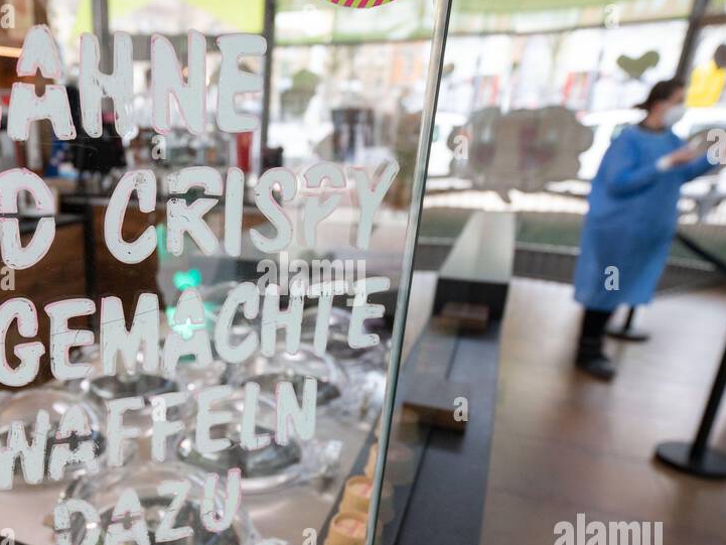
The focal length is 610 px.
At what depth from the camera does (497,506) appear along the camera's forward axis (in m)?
2.37

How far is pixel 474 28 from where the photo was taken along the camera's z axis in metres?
2.92

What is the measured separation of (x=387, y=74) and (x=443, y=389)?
103 centimetres

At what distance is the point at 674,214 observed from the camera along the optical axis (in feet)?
11.4

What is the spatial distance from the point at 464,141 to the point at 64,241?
7.07 ft

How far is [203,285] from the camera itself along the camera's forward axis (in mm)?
972

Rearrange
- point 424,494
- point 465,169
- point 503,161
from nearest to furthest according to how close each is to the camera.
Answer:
point 424,494, point 465,169, point 503,161

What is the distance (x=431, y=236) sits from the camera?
7.47ft

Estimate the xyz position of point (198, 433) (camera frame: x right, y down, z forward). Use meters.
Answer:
(-0.26, 0.26, 0.92)

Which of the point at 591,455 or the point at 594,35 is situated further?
the point at 594,35

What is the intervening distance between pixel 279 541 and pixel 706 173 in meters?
3.00

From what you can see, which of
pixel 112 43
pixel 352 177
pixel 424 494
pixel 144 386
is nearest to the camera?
pixel 112 43

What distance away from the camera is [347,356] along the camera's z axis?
1.99m

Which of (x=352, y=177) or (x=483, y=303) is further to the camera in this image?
(x=483, y=303)

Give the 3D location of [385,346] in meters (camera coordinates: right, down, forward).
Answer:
(0.07, 0.24, 1.96)

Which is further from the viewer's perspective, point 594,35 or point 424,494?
point 594,35

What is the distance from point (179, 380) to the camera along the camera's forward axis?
1280 mm

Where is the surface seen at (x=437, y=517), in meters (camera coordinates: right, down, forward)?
(0.18, 0.61, 1.47)

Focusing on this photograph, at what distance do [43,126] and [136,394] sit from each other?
0.71m

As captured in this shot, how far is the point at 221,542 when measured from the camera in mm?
1053

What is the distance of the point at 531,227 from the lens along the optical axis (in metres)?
6.48

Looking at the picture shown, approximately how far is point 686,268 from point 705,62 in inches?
74.5

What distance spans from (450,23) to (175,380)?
0.85 m
